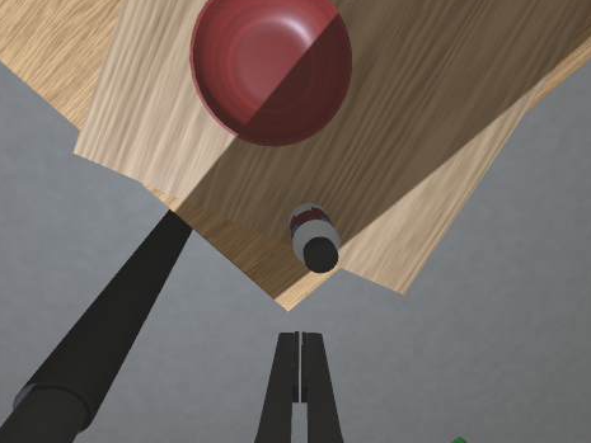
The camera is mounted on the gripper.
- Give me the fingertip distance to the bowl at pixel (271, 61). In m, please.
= 0.265
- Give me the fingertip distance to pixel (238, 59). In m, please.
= 0.268
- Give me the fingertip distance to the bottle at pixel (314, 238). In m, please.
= 0.158
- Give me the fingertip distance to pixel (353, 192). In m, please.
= 0.248
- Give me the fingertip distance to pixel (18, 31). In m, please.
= 0.358
